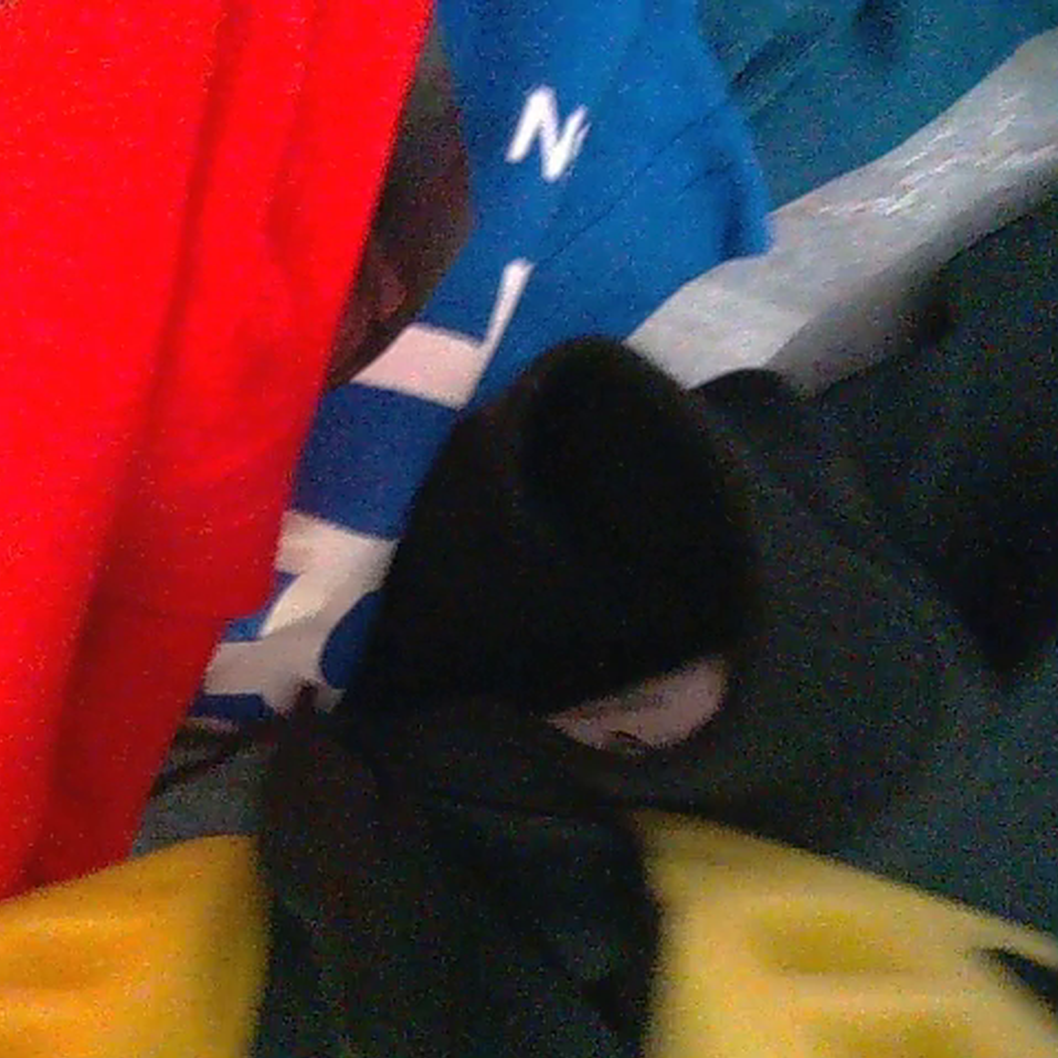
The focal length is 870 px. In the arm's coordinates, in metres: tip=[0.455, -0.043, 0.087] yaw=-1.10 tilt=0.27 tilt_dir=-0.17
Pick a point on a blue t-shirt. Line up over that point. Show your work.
Blue t-shirt: pixel (610, 199)
Where the gripper would land: (433, 853)
Offset right in the image ≈ 0.028 m
Offset up in the image ≈ 0.071 m
Image right, in the arm's axes = (cos(yaw), sin(yaw)) = (cos(-1.10), sin(-1.10)) = (0.454, -0.891)
Image up, in the arm's axes = (-sin(yaw), cos(yaw)) = (0.891, 0.454)
Move = offset right · image right + offset up · image up = 0.028 · (0.454, -0.891) + 0.071 · (0.891, 0.454) = (0.076, 0.007) m
Target = tip + move = (0.455, -0.043) + (0.076, 0.007) = (0.531, -0.036) m
Distance to move = √(0.076² + 0.007²) = 0.076 m
Lined up before the move (within 0.02 m)? 0.076 ≥ 0.02, so no
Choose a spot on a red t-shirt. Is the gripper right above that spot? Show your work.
Red t-shirt: pixel (14, 442)
Where the gripper would land: (433, 853)
Offset right in the image ≈ -0.032 m
Offset up in the image ≈ 0.048 m
Image right, in the arm's axes = (cos(yaw), sin(yaw)) = (cos(-1.10), sin(-1.10)) = (0.454, -0.891)
Image up, in the arm's axes = (-sin(yaw), cos(yaw)) = (0.891, 0.454)
Move = offset right · image right + offset up · image up = -0.032 · (0.454, -0.891) + 0.048 · (0.891, 0.454) = (0.028, 0.050) m
Target = tip + move = (0.455, -0.043) + (0.028, 0.050) = (0.483, 0.007) m
Distance to move = √(0.028² + 0.050²) = 0.057 m
Lined up (within 0.02 m)? 0.057 ≥ 0.02, so no
